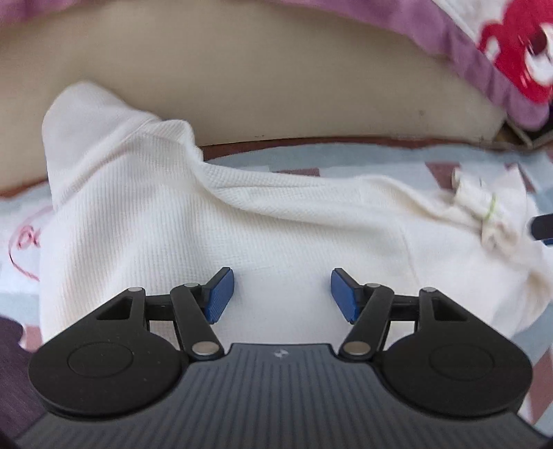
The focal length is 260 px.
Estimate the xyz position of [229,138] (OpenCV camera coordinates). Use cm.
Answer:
(-5.1, -9.0, 25.4)

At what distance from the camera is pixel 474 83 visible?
218 mm

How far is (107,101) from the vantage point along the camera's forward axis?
17.5 centimetres

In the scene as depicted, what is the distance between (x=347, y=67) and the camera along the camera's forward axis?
8.35 inches

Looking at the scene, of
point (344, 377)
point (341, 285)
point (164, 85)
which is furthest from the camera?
point (164, 85)

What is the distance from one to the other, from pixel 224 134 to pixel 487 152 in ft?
1.34

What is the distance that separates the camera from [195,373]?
0.05m

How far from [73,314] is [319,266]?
0.549ft

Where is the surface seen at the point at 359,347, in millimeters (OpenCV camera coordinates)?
(22, 33, 62)

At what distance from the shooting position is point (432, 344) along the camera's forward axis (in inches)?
2.23

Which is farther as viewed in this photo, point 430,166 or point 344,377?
point 430,166

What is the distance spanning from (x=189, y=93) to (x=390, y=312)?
0.23 meters

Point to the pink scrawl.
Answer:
(24, 238)

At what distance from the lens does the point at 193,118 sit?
0.750 ft

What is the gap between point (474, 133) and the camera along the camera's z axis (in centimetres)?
31.0

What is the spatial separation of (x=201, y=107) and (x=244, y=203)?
11.8 centimetres

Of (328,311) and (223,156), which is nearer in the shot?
(328,311)

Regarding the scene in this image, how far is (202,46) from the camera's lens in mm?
173
